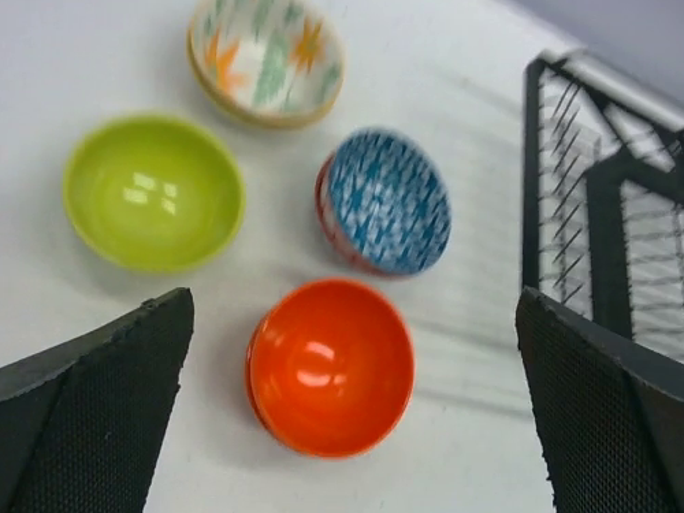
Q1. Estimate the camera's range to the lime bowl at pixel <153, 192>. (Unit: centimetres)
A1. 38 centimetres

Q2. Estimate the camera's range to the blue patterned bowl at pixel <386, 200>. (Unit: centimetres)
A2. 46 centimetres

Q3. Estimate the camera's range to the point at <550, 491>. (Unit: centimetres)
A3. 47 centimetres

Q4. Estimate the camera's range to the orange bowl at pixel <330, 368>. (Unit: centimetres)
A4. 39 centimetres

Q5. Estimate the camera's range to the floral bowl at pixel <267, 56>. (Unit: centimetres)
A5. 45 centimetres

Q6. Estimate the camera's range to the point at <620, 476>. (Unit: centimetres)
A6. 9 centimetres

